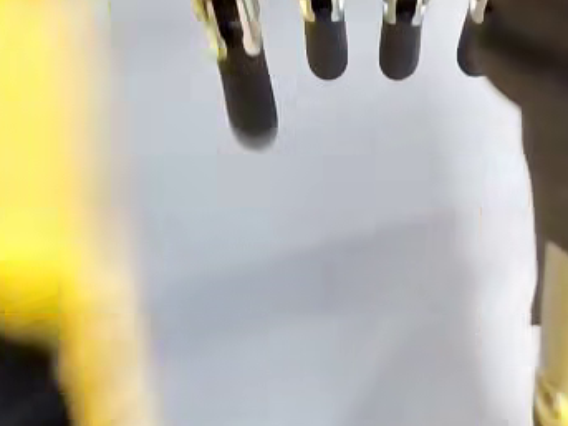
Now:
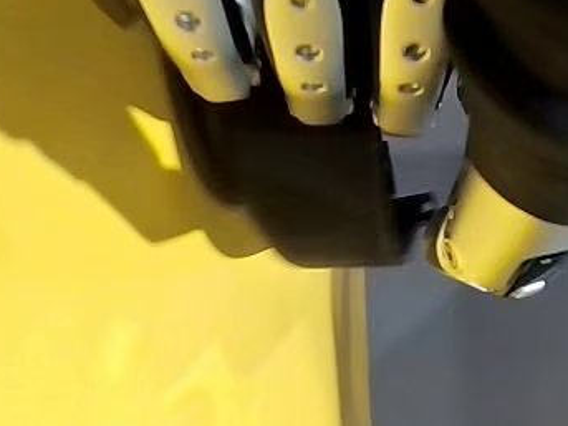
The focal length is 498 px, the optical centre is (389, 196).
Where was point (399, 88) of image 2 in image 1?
moved
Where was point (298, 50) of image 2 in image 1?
moved
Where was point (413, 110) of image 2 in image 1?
moved
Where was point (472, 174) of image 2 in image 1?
on the gripper
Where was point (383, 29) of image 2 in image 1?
moved
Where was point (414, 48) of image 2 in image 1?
moved
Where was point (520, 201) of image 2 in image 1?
on the gripper
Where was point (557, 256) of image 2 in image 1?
on the gripper
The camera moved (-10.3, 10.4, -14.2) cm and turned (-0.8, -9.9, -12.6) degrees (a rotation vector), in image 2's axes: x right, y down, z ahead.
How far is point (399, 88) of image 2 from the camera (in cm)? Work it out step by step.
Match in image 1: it moved, so can't triangulate
Depth ≈ 9.3 cm
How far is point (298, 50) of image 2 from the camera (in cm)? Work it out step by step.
Match in image 1: it moved, so can't triangulate
Depth ≈ 8.4 cm
